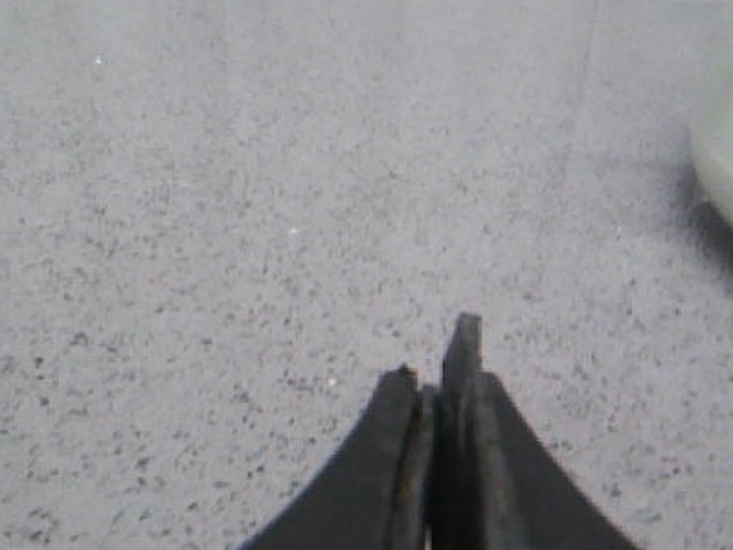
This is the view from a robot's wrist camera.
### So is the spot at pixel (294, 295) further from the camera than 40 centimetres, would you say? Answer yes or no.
No.

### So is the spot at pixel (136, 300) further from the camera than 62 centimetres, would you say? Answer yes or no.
No.

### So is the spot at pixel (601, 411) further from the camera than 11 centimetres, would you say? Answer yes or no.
Yes.

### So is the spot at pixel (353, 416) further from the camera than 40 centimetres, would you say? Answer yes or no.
No.

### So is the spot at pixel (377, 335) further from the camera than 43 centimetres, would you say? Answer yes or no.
No.

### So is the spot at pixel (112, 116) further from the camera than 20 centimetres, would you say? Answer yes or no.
Yes.

